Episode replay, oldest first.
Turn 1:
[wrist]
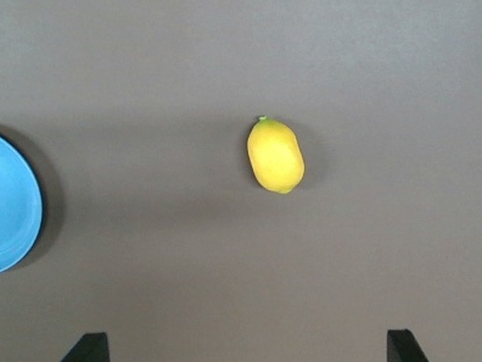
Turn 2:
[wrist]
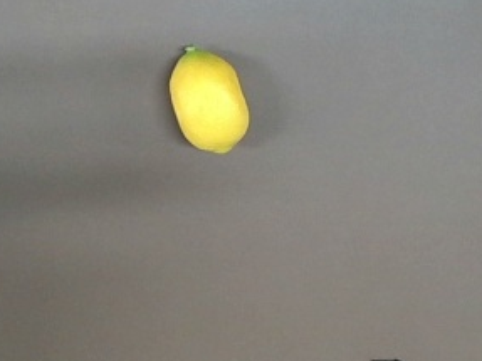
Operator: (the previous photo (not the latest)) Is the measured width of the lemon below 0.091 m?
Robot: Yes.
